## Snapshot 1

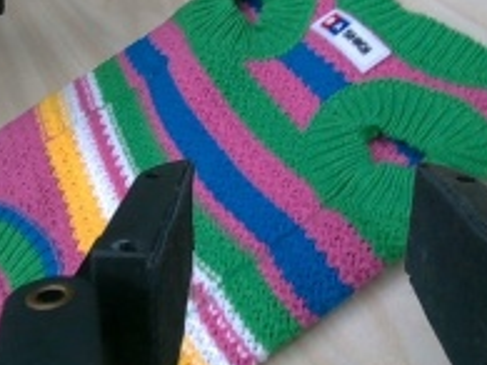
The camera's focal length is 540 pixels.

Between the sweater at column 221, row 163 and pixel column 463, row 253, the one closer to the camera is pixel column 463, row 253.
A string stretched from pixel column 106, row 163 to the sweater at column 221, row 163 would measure 5 centimetres.
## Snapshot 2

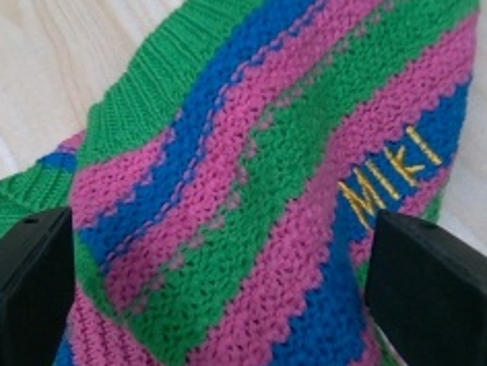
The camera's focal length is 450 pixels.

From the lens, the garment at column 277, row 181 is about 9 centimetres away.
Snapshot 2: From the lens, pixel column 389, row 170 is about 11 centimetres away.
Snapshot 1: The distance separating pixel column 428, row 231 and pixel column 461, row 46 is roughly 13 centimetres.
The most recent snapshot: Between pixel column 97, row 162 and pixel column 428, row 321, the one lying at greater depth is pixel column 97, row 162.
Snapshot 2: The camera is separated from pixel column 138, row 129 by 11 centimetres.
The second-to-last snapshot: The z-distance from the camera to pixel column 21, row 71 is 29 centimetres.
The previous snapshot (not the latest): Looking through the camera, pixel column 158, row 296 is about 7 centimetres away.
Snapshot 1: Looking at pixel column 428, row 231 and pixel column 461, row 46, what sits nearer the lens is pixel column 428, row 231.
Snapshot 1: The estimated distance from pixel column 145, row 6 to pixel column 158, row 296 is 24 centimetres.
